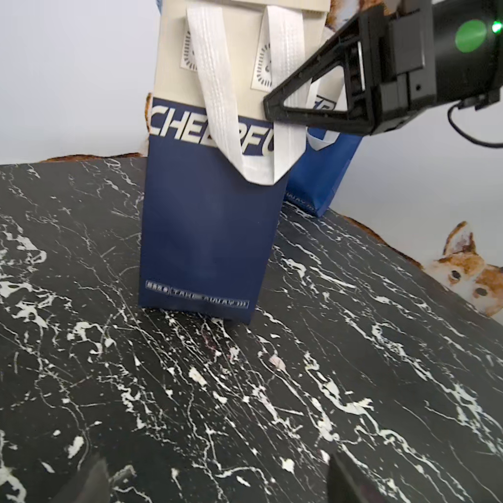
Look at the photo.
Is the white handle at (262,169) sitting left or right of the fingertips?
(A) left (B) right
B
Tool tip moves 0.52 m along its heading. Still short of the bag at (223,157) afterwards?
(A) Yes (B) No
B
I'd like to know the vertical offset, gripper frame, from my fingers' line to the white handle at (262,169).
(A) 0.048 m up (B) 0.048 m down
A
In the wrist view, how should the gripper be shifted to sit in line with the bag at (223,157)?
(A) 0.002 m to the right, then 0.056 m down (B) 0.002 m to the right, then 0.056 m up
B
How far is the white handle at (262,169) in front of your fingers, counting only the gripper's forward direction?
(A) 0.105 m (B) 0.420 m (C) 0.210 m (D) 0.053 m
C
